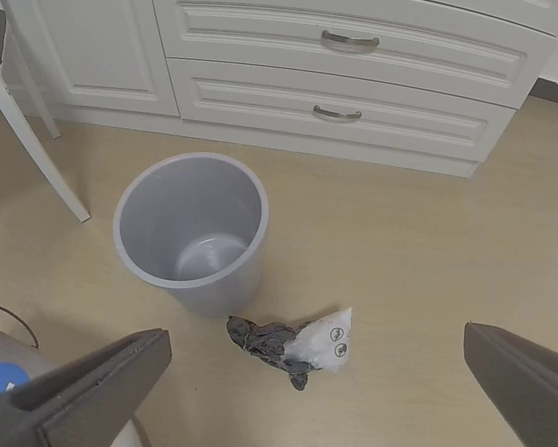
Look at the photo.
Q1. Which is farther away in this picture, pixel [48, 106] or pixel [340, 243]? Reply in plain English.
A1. Comparing pixel [340, 243] and pixel [48, 106], the more distant object is pixel [48, 106].

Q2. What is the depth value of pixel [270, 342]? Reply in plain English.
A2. Measured from the camera, pixel [270, 342] is 483 millimeters away.

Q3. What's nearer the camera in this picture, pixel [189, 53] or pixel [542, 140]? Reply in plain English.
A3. Between pixel [189, 53] and pixel [542, 140], the one closer to the camera is pixel [189, 53].

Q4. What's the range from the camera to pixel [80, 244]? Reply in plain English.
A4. Pixel [80, 244] has a depth from the camera of 693 millimeters.

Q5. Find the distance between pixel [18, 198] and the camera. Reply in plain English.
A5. The picture puts pixel [18, 198] at a depth of 755 millimeters.

